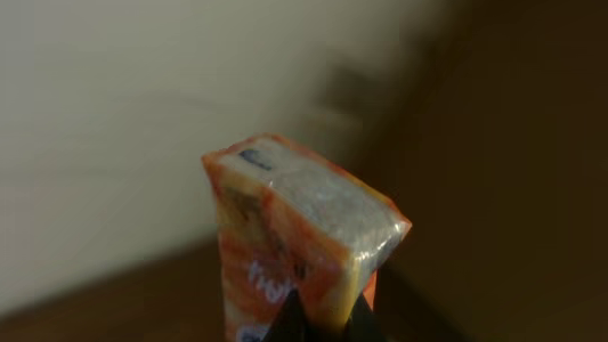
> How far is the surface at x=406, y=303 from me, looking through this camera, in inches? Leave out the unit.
22.2
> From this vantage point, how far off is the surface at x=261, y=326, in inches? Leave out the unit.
4.3
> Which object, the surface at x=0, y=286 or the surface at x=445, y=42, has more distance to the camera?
surface at x=445, y=42
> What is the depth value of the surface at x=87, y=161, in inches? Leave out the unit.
10.1
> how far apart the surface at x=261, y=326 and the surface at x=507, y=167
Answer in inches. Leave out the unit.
19.2
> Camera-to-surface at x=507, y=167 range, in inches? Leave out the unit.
19.5
